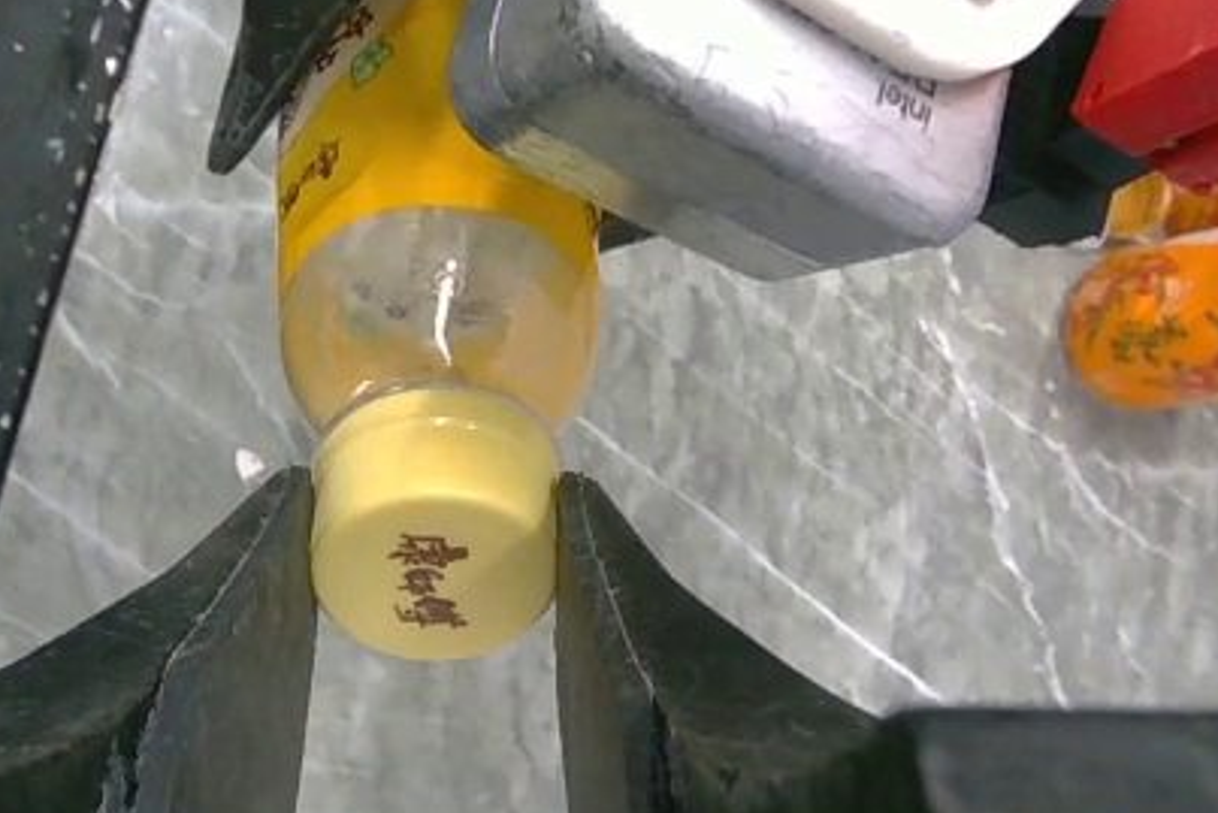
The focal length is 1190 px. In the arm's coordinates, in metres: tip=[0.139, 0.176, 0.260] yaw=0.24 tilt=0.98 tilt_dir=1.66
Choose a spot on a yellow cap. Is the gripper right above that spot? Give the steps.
Yellow cap: at (436, 551)
Going straight down, the gripper lands at: (433, 509)
Offset right in the image ≈ -0.002 m
Offset up in the image ≈ -0.004 m
Image right, in the arm's axes = (cos(yaw), sin(yaw)) = (cos(0.24), sin(0.24)) = (0.971, 0.238)
Image up, in the arm's axes = (-sin(yaw), cos(yaw)) = (-0.238, 0.971)
Move = offset right * image right + offset up * image up = -0.002 * (0.971, 0.238) + (-0.004) * (-0.238, 0.971) = (-0.001, -0.004) m
Goal = tip + move = (0.139, 0.176) + (-0.001, -0.004) = (0.138, 0.172) m
Length of the move = sqrt((-0.001)^2 + (-0.004)^2) = 0.004 m
Lined up (within 0.02 m)? 0.004 < 0.02, so yes
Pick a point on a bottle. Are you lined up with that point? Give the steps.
Bottle: at (436, 270)
Going straight down, the gripper lands at: (433, 509)
Offset right in the image ≈ 0.000 m
Offset up in the image ≈ 0.031 m
Image right, in the arm's axes = (cos(yaw), sin(yaw)) = (cos(0.24), sin(0.24)) = (0.971, 0.238)
Image up, in the arm's axes = (-sin(yaw), cos(yaw)) = (-0.238, 0.971)
Move = offset right * image right + offset up * image up = 0.000 * (0.971, 0.238) + 0.031 * (-0.238, 0.971) = (-0.007, 0.030) m
Goal = tip + move = (0.139, 0.176) + (-0.007, 0.030) = (0.132, 0.206) m
Length of the move = sqrt((-0.007)^2 + 0.030^2) = 0.031 m
Lined up (within 0.02 m)? 0.031 >= 0.02, so no
